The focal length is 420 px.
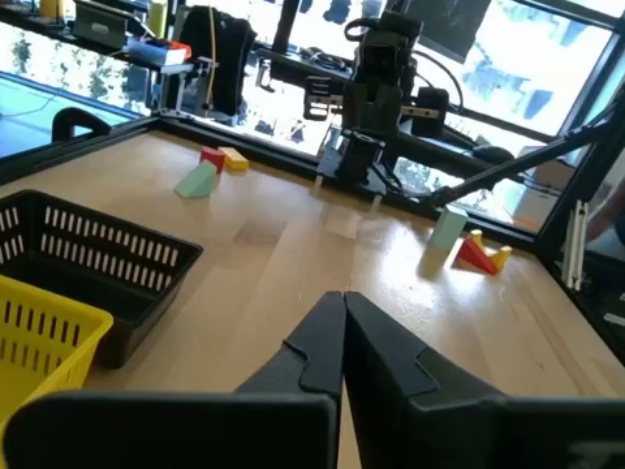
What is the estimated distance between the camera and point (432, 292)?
524mm

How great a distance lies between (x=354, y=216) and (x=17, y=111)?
355.6 centimetres

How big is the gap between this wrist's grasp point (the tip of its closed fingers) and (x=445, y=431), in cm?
6.7

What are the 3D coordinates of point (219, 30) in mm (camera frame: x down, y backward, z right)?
(-1326, -2722, -608)

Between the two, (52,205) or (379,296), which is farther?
(379,296)

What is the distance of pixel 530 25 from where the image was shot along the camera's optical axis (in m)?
3.235

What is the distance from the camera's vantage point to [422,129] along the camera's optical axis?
59.5 cm

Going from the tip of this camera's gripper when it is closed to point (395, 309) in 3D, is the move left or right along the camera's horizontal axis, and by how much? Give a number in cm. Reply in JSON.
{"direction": "right", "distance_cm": 8.3}

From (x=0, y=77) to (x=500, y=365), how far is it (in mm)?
4550

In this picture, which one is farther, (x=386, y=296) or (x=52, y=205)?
(x=386, y=296)

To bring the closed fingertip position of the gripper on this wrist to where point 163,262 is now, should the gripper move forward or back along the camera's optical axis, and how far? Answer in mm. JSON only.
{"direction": "forward", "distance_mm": 235}

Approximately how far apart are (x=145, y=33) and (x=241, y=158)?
5.652 feet

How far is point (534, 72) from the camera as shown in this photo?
3.352m

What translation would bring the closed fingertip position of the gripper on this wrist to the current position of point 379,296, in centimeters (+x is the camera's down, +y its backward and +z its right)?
(4.9, -36.5, 6.8)

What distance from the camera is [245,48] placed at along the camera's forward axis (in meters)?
2.761

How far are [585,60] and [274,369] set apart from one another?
13.339 feet

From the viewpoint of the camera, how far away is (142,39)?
1.995m

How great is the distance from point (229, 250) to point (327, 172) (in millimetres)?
337

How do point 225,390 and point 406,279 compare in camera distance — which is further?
point 406,279

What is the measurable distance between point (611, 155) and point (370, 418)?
2.575ft

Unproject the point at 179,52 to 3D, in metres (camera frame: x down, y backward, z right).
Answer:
(-0.925, -2.123, -0.681)

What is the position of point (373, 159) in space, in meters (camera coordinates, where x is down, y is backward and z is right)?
(-0.131, -0.741, 0.105)

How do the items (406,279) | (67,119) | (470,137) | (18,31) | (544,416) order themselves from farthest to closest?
(18,31)
(470,137)
(67,119)
(406,279)
(544,416)

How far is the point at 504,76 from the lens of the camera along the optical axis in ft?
11.131

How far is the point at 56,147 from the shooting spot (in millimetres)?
523

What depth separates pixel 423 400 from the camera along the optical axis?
55 millimetres

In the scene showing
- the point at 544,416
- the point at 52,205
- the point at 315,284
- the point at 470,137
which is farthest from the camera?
the point at 470,137
